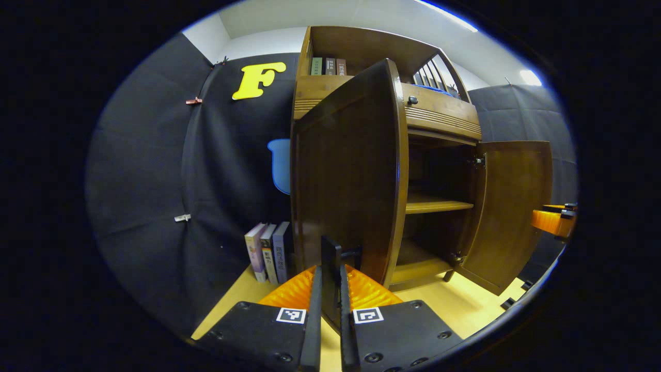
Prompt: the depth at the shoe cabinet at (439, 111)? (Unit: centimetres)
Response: Estimated at 33.0 centimetres.

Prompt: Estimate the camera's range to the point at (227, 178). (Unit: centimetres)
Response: 74.1 centimetres from the camera.

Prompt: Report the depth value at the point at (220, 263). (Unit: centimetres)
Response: Somewhere near 77.1 centimetres.

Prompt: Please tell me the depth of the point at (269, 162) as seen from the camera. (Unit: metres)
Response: It's about 0.761 metres away.

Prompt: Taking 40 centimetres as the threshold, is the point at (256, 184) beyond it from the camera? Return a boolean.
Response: True

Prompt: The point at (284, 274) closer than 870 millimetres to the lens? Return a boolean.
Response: True

